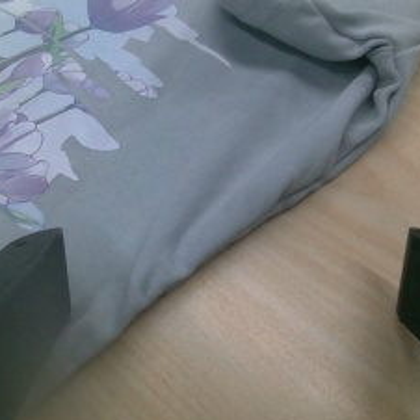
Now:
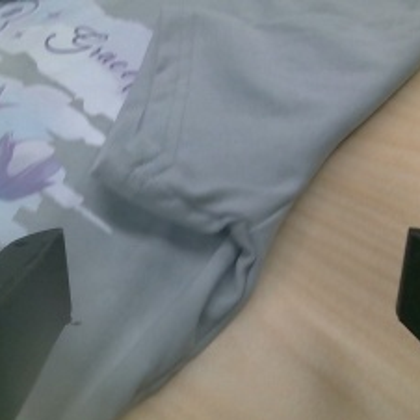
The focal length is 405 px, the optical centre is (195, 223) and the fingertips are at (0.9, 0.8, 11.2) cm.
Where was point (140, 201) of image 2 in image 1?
[273, 23]
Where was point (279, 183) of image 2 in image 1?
out of view
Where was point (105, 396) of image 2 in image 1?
[248, 196]
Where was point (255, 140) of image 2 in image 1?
out of view
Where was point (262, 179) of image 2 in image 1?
[403, 14]
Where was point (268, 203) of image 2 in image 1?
[414, 32]
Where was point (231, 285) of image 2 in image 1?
[371, 112]
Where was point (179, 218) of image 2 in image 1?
[318, 39]
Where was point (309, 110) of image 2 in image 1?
out of view
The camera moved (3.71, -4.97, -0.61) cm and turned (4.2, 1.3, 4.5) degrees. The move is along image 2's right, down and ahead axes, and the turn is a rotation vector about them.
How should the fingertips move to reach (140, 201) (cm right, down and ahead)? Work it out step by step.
Match in image 1: (273, 23)
Lens distortion: small
Corrected for the turn = (273, 23) rotated by (-4.2, -1.3, -4.5) degrees = (247, 54)
Disparity in y = 54 - 201 = -147 px
Pixels from centre = 54 - 223 = -169 px
Depth = (focal length × move down - pixels from centre × move ahead) / disparity = (405 × (-4.97) - (-169) × (-0.61)) / (-147) = (-2012.85 - 103.09) / (-147) = -2115.94 / (-147) = 14.4 cm
Right of the camera = (x - centre x) × depth / focal length = (140 - 195) × 14.4 / 405 = -2.0 cm
Down from the camera = (y - centre y) × depth / focal length = (201 - 223) × 14.4 / 405 = -0.8 cm
From the fingertips = (right, down, depth) - fingertips = (-2.0, -0.8, 14.4) - (0.9, 0.8, 11.2) = (-2.9, -1.6, 3.2) cm
Would closing now pinch that exact spot? no
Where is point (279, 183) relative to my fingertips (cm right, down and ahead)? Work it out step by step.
Match in image 1: out of view, so can't triangulate
Estimated depth ≈ 14.7 cm
Right of the camera = (x - centre x) × depth / focal length = (279 - 195) × 14.7 / 405 = 3.0 cm
Down from the camera = (y - centre y) × depth / focal length = (183 - 223) × 14.7 / 405 = -1.5 cm
From the fingertips = (right, down, depth) - fingertips = (3.0, -1.5, 14.7) - (0.9, 0.8, 11.2) = (2.1, -2.3, 3.5) cm
Would closing now pinch that exact spot? no
